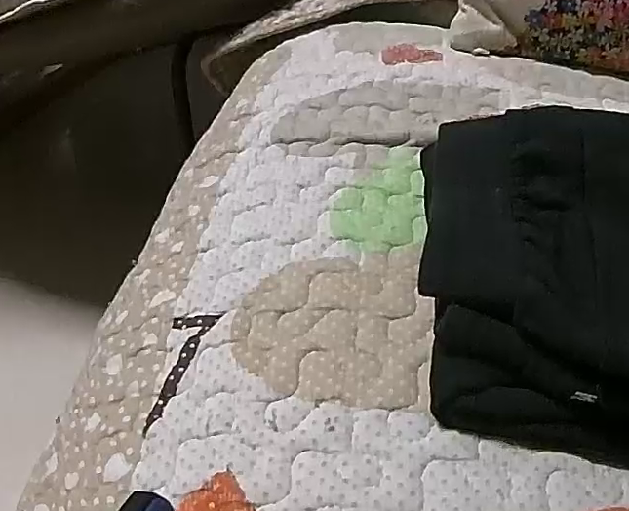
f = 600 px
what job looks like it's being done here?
probably folding clothes

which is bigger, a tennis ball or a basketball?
a basketball is bigger than a tennis ball.

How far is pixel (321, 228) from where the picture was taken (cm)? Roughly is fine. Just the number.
30

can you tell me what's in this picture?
a folded black piece of fabric lies on a pale quilted cover with patches of green, beige and orange, and there's a colorful flowery item near the top corner.

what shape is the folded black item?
roughly rectangular

